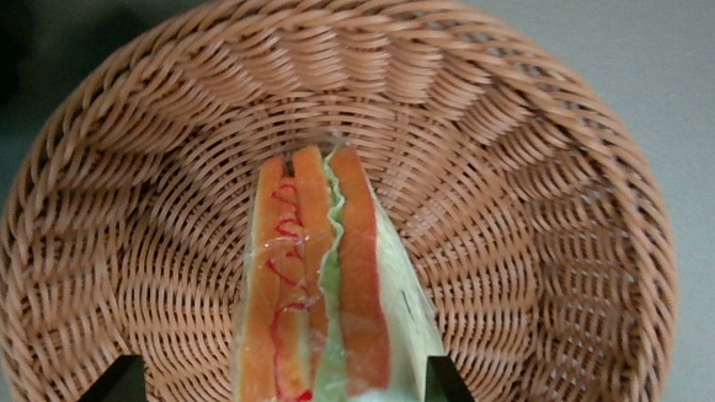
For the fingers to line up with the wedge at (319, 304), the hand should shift 1.0 cm right.
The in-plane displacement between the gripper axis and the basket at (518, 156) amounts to 9.9 cm right and 6.8 cm up.
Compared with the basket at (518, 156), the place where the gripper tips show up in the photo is lower.
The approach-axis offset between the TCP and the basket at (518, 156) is 5.9 cm.
